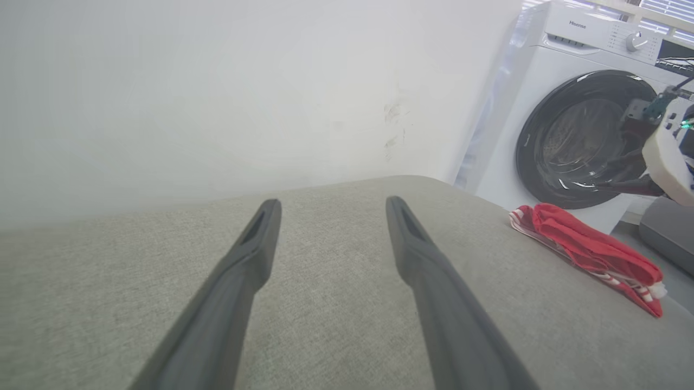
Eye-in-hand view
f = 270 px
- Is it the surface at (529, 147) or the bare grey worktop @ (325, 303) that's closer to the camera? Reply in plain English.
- Of the surface at (529, 147) and the bare grey worktop @ (325, 303), the shallower in depth is the bare grey worktop @ (325, 303).
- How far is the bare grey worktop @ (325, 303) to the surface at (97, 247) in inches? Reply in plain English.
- The straight-line distance between the bare grey worktop @ (325, 303) and the surface at (97, 247) is 7.5 inches.
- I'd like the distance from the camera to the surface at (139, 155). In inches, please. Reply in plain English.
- In camera coordinates, the surface at (139, 155) has a depth of 15.3 inches.
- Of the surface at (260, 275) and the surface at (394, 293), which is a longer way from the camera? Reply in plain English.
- Comparing the surface at (260, 275) with the surface at (394, 293), the object at greater depth is the surface at (394, 293).
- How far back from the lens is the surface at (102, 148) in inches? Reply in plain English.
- The surface at (102, 148) has a depth from the camera of 14.0 inches.
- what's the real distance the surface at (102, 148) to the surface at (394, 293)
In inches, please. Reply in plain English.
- The 3D distance between the surface at (102, 148) and the surface at (394, 293) comes to 16.8 inches.
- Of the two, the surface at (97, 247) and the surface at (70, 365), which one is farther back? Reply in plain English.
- Comparing how far the surface at (97, 247) and the surface at (70, 365) are from the camera, the farther is the surface at (97, 247).
